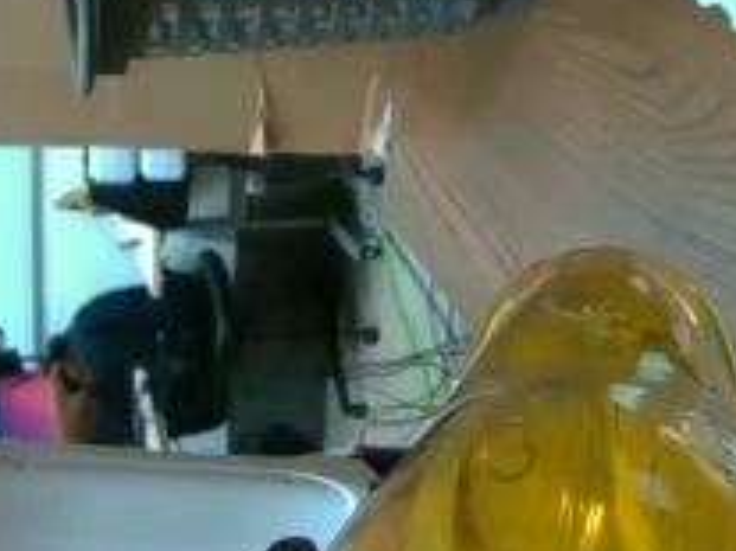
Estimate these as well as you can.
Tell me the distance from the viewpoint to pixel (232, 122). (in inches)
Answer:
41.7 inches
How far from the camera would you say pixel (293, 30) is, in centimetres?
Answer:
70.7 centimetres
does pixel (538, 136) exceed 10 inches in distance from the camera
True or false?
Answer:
true
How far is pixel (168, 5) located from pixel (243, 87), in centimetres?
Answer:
38.2 centimetres
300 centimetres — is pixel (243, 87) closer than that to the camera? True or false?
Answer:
true
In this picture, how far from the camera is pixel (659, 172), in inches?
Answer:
23.4 inches
